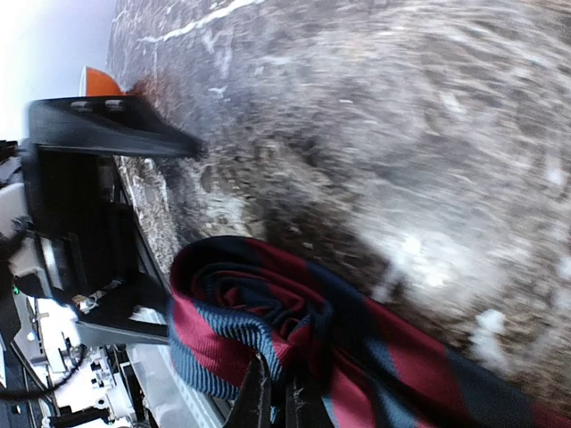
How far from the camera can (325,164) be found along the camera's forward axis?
102mm

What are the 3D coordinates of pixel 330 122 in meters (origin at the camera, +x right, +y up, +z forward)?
(0.018, 0.031, 0.098)

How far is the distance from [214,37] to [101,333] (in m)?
0.176

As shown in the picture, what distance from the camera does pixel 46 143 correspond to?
0.347ft

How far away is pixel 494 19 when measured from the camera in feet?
0.166

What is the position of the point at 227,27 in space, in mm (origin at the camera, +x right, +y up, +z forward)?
(-26, 99, 139)

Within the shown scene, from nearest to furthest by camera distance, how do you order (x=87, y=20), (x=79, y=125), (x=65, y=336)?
1. (x=79, y=125)
2. (x=87, y=20)
3. (x=65, y=336)

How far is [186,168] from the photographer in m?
0.193

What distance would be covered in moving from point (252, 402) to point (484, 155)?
83 mm

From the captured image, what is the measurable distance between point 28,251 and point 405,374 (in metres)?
0.191

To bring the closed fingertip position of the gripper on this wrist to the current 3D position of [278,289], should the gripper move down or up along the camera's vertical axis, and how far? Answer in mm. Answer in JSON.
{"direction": "up", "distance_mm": 26}

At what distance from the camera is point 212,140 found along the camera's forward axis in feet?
0.529

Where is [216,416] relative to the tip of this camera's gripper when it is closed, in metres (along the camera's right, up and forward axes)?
(-0.052, -0.120, 0.124)

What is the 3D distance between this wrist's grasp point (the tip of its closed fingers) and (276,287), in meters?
0.029

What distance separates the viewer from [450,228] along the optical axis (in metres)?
0.071

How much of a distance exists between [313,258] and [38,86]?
26.35 inches

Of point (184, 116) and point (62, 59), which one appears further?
point (62, 59)

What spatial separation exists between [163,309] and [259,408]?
118 millimetres

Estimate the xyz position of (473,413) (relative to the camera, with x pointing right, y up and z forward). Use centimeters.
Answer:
(5.4, -5.4, 5.9)

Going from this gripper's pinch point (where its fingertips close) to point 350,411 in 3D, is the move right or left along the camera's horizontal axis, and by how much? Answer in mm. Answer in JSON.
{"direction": "right", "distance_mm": 23}

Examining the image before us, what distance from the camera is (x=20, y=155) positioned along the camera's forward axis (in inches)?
4.43

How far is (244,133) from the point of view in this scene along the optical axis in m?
0.137

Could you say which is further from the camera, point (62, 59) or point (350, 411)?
point (62, 59)

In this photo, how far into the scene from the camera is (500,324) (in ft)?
0.198

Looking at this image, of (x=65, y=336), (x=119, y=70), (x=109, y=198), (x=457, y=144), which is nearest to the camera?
(x=457, y=144)

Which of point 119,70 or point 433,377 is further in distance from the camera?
point 119,70

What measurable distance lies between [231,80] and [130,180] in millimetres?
243
